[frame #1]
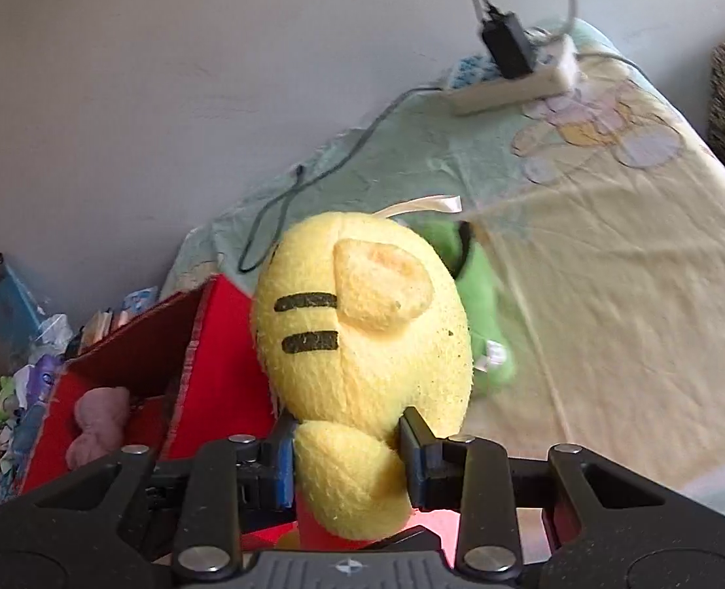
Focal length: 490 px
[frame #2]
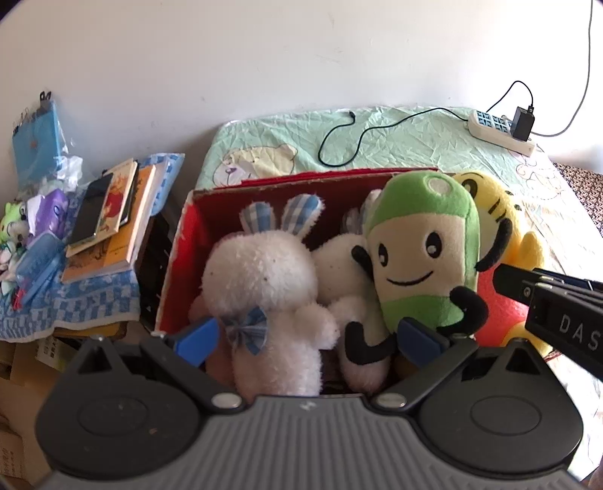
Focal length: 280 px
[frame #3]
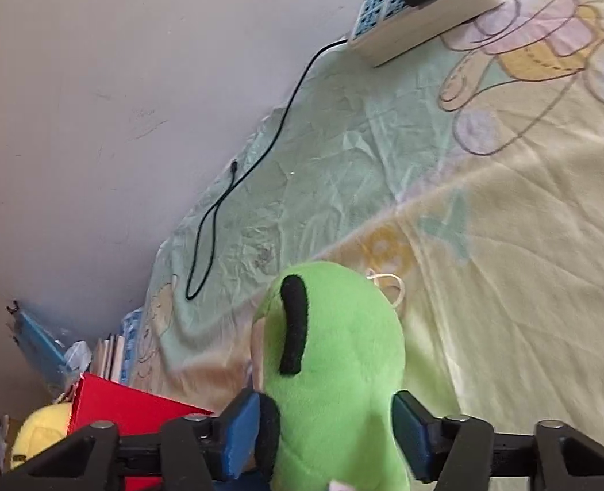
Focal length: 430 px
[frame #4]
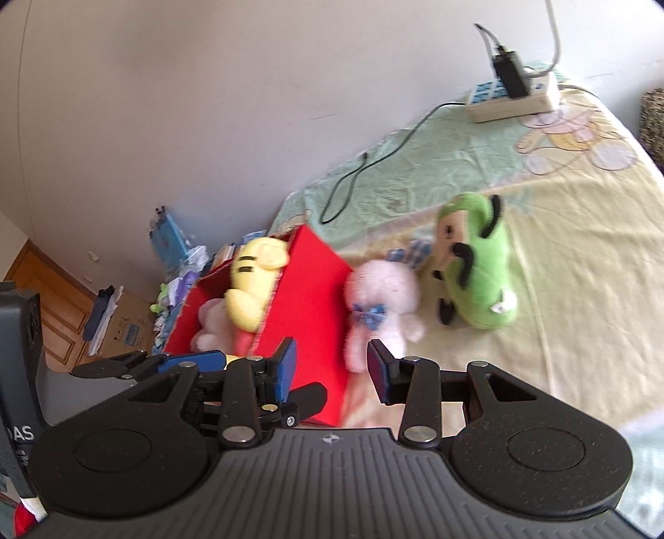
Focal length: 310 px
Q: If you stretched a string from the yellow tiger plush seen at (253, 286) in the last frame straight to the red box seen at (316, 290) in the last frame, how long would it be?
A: I get 0.077 metres.
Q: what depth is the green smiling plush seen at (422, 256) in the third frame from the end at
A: Around 0.154 metres.
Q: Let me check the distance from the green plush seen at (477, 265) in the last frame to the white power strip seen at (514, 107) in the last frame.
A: ~0.339 metres
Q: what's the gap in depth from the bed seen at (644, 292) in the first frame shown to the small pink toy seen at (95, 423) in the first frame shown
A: It's 0.166 metres deeper.
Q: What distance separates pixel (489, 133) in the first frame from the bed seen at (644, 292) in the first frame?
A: Straight line: 0.295 metres.
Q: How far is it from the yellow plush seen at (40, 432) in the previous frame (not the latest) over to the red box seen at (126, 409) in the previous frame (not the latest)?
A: Close to 0.070 metres.
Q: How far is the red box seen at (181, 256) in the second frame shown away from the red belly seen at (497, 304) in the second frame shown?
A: That's roughly 0.253 metres.
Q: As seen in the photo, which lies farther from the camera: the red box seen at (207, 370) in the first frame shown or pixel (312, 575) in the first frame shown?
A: The red box seen at (207, 370) in the first frame shown is the more distant one.
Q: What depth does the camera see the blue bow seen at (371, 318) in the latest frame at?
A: It's about 0.319 metres away.
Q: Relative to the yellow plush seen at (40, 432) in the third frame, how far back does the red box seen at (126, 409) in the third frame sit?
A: About 0.042 metres.
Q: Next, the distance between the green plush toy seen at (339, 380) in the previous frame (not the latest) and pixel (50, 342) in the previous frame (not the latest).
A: Just about 1.083 metres.
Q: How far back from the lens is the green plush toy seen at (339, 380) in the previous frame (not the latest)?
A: Estimated at 0.126 metres.
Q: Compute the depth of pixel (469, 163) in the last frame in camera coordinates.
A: Around 0.423 metres.
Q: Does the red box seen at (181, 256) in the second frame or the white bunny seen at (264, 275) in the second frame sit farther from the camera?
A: The red box is the farther one.
